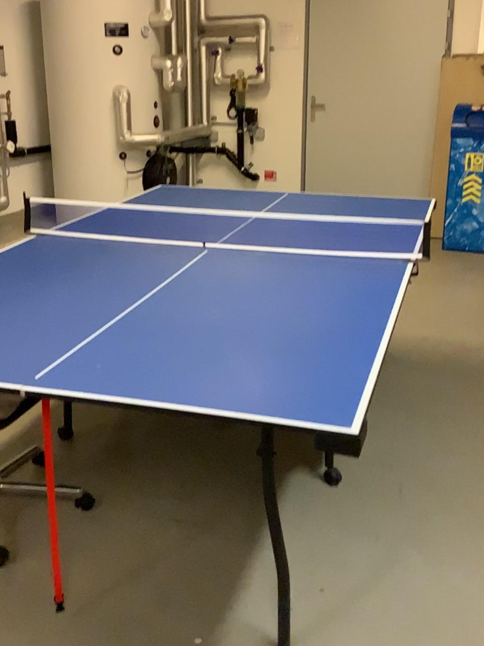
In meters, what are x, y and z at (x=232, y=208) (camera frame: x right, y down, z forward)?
(-0.04, -0.44, 3.07)

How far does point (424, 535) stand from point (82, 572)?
1061mm

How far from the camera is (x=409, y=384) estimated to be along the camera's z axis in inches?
144

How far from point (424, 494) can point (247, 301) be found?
3.25 ft

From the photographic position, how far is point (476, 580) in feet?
7.71

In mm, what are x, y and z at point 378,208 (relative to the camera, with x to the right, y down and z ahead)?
(589, -495, 3430)

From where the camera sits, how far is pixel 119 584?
2.33 meters

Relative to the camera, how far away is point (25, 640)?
2113 millimetres

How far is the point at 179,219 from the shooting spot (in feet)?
10.1

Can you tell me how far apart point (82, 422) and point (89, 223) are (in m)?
0.82

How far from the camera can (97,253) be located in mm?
2895

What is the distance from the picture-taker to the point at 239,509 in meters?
2.72

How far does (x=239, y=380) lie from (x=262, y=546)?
896 mm

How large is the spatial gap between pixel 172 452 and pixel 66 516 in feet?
1.86

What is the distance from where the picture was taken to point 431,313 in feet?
15.2

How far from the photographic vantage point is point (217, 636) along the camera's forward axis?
213cm

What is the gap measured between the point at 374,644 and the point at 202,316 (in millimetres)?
967

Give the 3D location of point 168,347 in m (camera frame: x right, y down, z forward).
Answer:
(-0.19, 0.06, 2.01)
